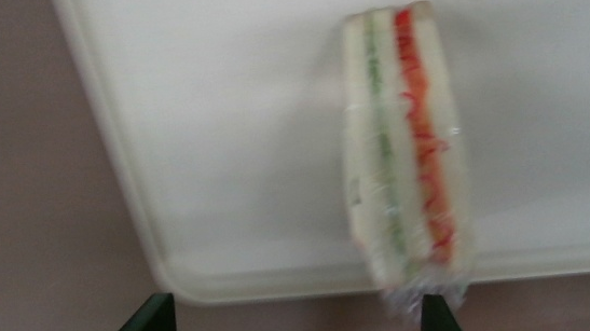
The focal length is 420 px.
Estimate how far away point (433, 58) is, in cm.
20.9
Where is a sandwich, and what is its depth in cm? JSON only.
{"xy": [407, 142], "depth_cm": 18.9}
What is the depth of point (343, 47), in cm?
24.6
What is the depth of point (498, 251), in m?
0.315
